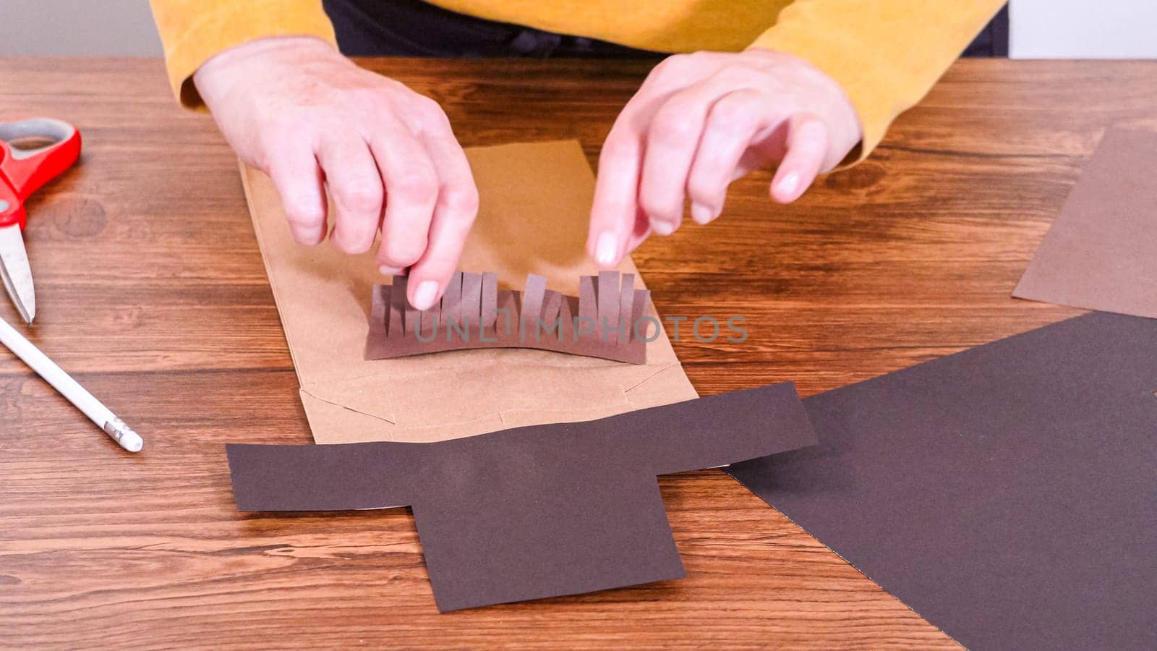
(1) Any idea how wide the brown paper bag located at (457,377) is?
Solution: Roughly 139 millimeters.
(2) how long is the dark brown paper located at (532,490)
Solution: Roughly 194 millimeters.
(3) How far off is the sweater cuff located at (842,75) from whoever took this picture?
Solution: Roughly 594 millimeters.
